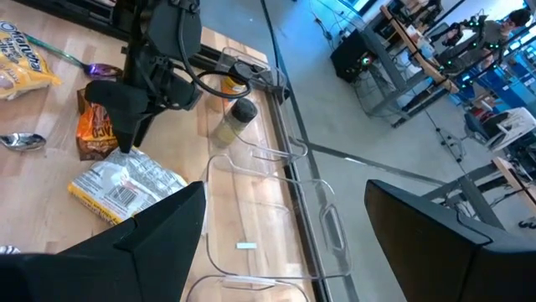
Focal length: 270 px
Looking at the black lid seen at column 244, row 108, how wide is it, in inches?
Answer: Around 1.7 in, I'd say.
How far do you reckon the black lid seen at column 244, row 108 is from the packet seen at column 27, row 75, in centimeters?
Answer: That's roughly 31.5 cm.
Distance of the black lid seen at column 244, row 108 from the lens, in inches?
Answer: Its depth is about 19.4 in.
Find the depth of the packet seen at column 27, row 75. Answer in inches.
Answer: It's 14.5 in away.
